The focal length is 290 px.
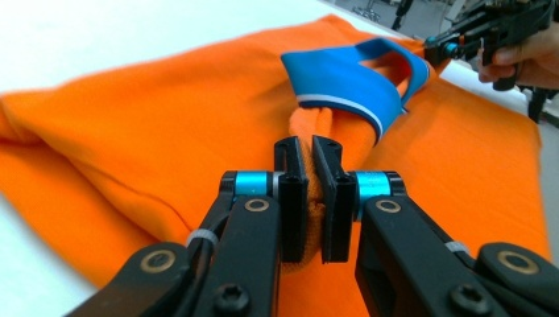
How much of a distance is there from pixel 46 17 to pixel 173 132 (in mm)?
195

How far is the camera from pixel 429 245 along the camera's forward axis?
0.059m

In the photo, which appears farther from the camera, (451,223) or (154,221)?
(451,223)

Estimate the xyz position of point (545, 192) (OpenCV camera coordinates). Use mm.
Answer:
(232, 29, 249)

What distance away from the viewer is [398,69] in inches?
10.33

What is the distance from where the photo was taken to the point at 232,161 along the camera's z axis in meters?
0.179

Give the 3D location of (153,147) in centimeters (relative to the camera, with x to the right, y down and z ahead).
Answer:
(-7.5, -0.7, 16.9)

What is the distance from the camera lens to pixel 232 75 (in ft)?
0.795

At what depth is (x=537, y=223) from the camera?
21.0 cm

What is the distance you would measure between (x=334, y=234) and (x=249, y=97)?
0.168 meters

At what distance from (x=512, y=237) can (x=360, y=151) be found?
126 mm

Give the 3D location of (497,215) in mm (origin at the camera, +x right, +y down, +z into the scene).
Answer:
(160, 42, 208)

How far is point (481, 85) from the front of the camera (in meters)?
0.426

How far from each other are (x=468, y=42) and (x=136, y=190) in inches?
14.10

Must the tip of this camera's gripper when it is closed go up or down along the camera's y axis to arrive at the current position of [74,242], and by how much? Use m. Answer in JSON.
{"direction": "down", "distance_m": 0.029}

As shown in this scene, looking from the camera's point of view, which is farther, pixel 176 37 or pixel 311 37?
pixel 311 37

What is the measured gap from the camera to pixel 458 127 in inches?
11.83

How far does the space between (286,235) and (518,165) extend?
0.948 feet

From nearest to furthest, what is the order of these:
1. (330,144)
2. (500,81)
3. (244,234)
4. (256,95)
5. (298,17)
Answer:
(244,234) → (330,144) → (256,95) → (500,81) → (298,17)

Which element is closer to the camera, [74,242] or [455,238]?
[74,242]

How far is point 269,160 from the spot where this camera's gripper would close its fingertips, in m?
0.077

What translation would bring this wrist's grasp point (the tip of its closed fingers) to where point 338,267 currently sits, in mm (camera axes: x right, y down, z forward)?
(20, 48, 32)

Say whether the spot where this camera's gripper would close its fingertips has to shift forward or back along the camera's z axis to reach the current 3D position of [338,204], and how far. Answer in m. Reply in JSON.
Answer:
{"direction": "back", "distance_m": 0.030}

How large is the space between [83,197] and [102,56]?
14.7cm

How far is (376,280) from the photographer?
0.072 meters

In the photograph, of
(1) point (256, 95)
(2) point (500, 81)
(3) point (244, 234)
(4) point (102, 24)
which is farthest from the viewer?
(2) point (500, 81)

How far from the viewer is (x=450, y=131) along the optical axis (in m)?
0.290
